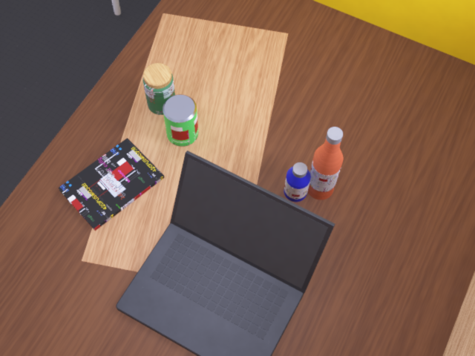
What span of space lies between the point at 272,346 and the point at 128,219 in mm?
411

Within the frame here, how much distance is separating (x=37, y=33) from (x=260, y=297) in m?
1.885

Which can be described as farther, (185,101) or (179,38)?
(179,38)

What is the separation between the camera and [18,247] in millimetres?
1382

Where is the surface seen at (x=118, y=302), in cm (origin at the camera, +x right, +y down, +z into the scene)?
(-24.0, 25.2, 131.5)

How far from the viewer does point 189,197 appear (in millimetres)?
1334

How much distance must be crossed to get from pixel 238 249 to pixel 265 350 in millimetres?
209

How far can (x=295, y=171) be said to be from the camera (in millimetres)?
1354

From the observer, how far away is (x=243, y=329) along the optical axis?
1294mm

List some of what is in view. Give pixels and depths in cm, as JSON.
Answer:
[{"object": "bottle", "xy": [326, 165], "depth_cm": 131.5}, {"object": "jar", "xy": [158, 86], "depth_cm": 143.8}]

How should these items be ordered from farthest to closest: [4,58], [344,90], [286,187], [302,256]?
[4,58] > [344,90] > [286,187] > [302,256]

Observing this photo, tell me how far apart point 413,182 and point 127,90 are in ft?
2.313

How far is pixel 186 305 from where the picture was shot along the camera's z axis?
1.315 metres

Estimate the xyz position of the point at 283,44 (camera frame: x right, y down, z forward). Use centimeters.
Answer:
(11.7, -33.5, 164.4)

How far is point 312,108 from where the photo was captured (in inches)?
61.26

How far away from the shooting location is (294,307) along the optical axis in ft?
4.317

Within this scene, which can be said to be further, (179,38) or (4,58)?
(4,58)

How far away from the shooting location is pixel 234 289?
1331mm
